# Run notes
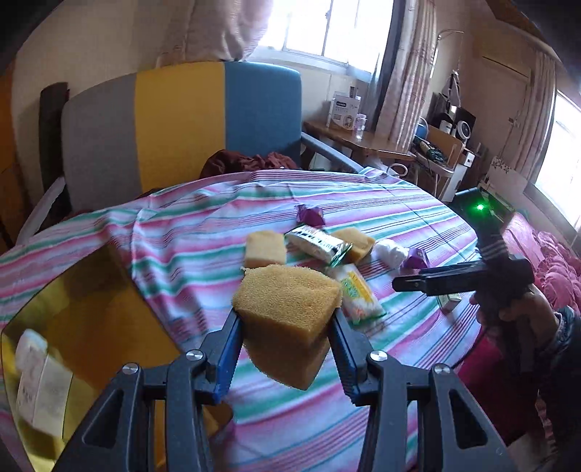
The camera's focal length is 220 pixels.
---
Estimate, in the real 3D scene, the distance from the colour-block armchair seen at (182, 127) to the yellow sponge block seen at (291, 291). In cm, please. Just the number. 89.3
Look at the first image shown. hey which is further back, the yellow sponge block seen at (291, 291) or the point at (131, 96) point at (131, 96)
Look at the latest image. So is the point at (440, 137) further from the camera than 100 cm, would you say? yes
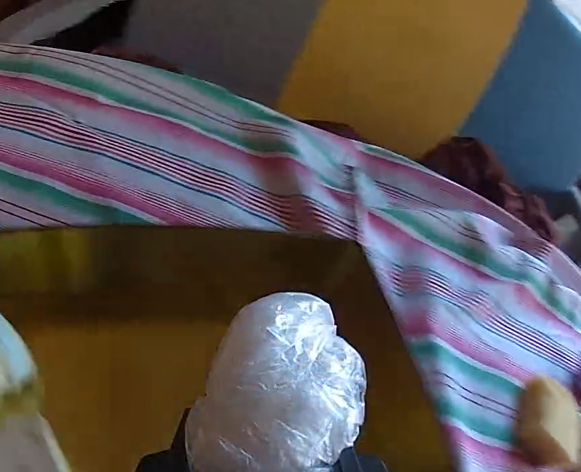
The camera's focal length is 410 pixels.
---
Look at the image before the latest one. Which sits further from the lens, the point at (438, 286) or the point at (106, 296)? point at (106, 296)
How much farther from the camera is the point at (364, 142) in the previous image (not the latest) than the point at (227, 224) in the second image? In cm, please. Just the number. 72.1
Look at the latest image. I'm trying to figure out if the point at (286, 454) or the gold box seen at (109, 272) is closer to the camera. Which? point at (286, 454)
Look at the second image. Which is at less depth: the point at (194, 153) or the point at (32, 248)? point at (32, 248)
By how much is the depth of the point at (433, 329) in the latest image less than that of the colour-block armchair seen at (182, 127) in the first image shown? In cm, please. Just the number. 42.9
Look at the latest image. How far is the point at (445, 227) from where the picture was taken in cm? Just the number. 37.7
